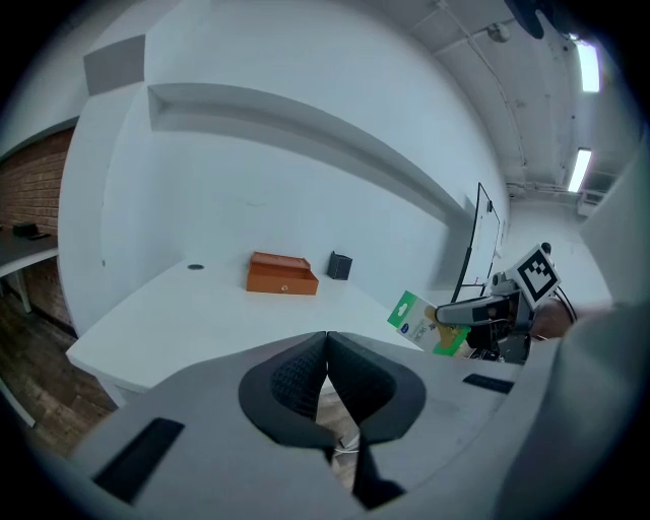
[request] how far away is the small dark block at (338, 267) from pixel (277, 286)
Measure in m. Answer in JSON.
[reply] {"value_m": 0.347}
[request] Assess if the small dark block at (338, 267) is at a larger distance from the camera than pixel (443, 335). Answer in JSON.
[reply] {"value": true}
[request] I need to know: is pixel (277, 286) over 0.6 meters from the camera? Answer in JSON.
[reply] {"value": false}
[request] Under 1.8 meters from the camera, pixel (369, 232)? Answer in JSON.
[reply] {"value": true}
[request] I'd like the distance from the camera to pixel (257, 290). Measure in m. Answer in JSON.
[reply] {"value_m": 0.438}
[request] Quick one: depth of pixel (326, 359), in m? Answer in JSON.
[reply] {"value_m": 0.099}
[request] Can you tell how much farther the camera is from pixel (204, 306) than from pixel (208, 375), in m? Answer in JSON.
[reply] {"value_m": 0.248}
